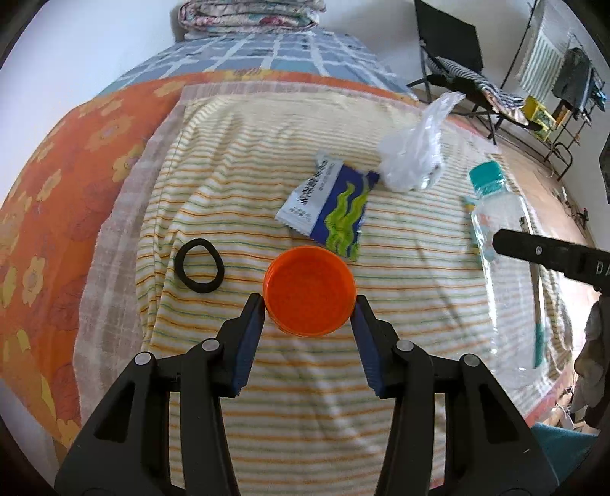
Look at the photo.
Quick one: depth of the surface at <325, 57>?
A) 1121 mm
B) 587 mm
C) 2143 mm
B)
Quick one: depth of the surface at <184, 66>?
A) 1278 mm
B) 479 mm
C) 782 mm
B)
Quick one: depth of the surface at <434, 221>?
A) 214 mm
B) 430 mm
A)
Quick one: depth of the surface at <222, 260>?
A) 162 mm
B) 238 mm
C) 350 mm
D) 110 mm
A)
